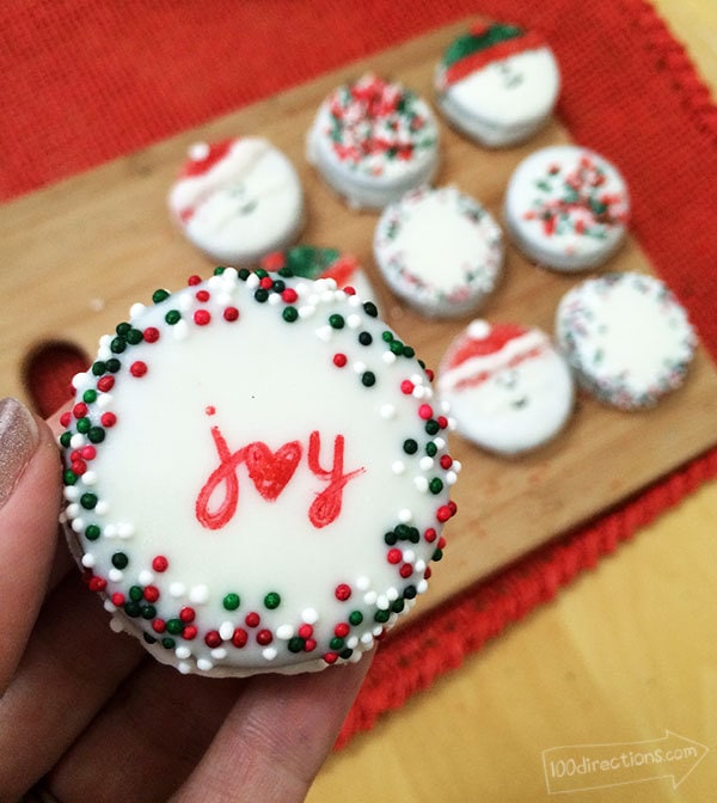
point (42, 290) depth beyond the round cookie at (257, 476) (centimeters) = 6.0
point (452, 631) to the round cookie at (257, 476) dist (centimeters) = 7.0
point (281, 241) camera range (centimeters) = 22.8
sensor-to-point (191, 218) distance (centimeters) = 22.5
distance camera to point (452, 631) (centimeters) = 22.0
